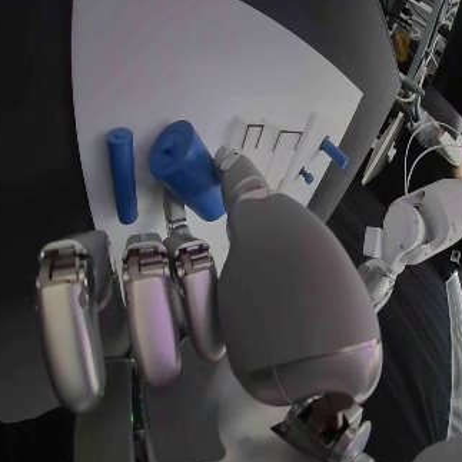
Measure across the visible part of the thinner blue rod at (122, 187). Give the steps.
True span ≈ 5.0 cm
Edges: (118, 127), (125, 223)
Span in pixels = √((125 − 118)² + (223 − 127)²) = 96 px
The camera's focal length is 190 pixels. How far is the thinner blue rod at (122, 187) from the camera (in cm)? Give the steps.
Depth = focal length × true span ÷ span in pixels = 190 × 5.0 ÷ 96 = 9.9 cm
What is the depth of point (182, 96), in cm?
10.8
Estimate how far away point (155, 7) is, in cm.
6.9
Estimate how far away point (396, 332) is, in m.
1.151
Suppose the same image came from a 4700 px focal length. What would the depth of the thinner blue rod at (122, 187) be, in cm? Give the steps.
Depth = focal length × true span ÷ span in pixels = 4700 × 5.0 ÷ 96 = 244.8 cm
